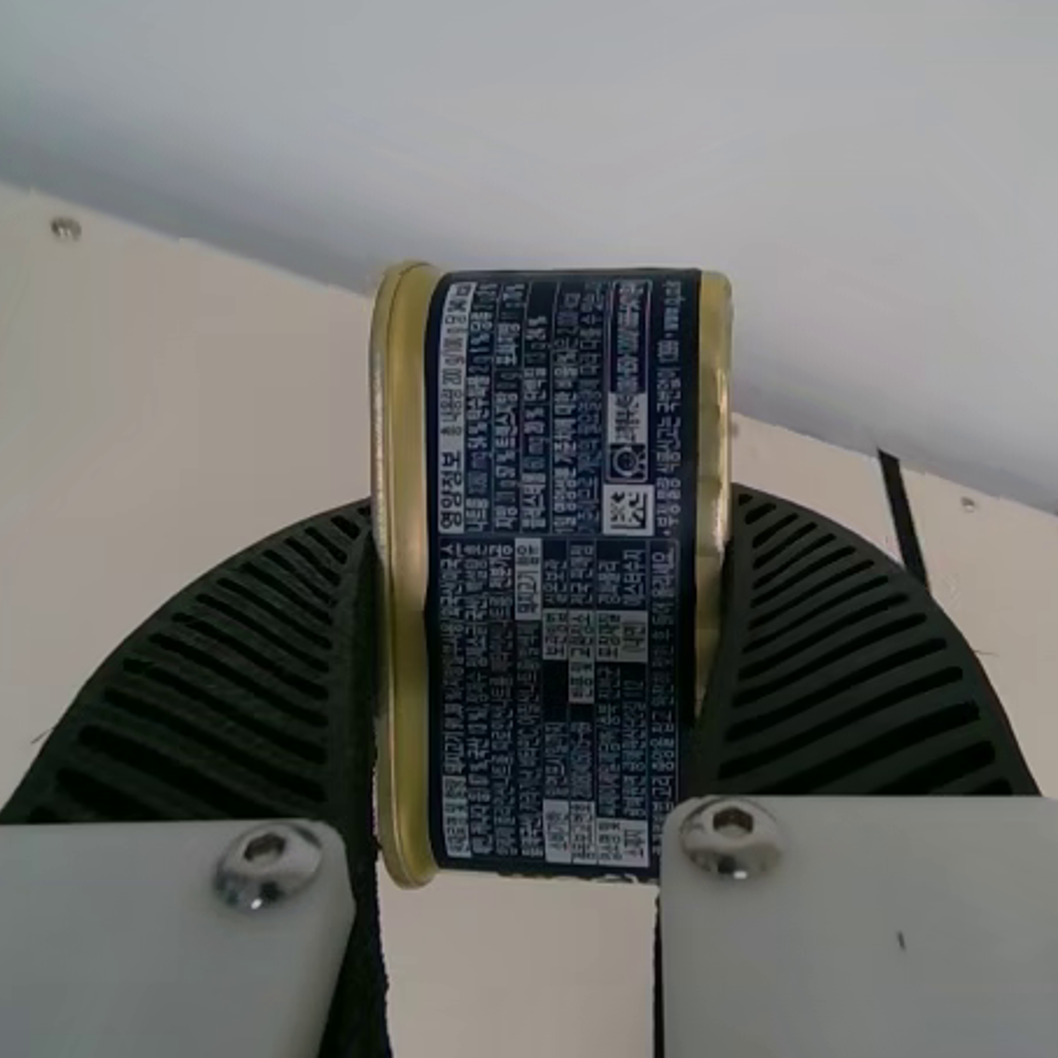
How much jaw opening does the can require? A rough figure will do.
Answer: It measures about 4 cm.
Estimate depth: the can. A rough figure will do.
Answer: Roughly 11 cm.
